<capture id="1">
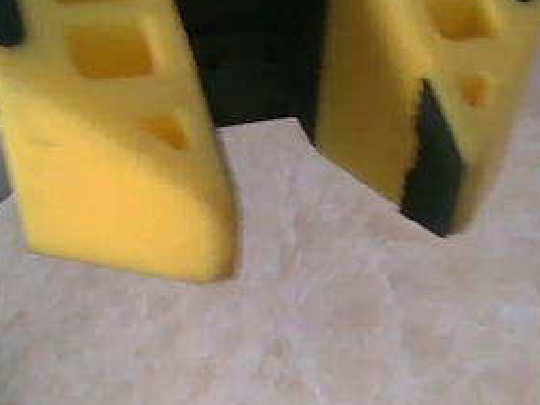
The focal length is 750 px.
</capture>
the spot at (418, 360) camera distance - 377 millimeters
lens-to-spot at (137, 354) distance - 502 millimeters
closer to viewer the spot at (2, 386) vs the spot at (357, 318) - the spot at (357, 318)
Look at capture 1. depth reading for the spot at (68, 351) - 548 millimeters
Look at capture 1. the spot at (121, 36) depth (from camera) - 103 millimeters
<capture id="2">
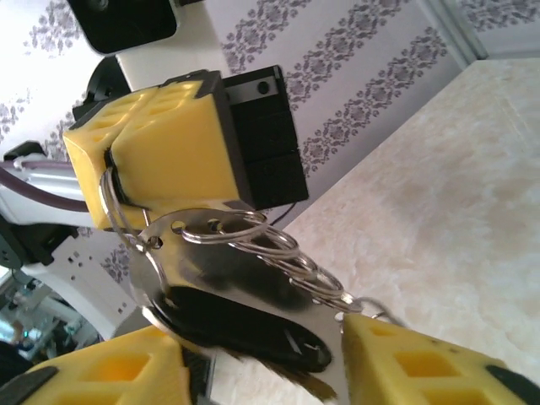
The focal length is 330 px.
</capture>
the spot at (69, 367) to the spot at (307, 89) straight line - 710 millimeters
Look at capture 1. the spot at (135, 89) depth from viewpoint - 96 millimeters
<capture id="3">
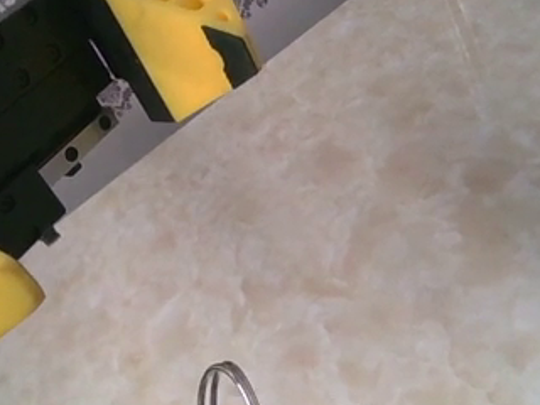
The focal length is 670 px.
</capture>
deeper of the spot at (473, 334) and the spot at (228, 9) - the spot at (473, 334)
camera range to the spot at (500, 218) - 464 millimeters
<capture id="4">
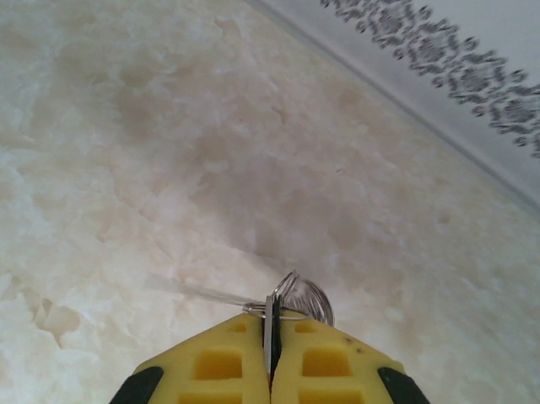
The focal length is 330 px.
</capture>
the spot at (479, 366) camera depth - 320 millimeters
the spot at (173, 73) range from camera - 403 millimeters
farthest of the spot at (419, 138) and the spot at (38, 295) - the spot at (419, 138)
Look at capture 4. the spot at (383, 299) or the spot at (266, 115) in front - the spot at (383, 299)
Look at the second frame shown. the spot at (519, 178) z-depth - 368 millimeters
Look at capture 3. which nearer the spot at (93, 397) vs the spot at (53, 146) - the spot at (53, 146)
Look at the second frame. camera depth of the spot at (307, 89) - 705 millimeters
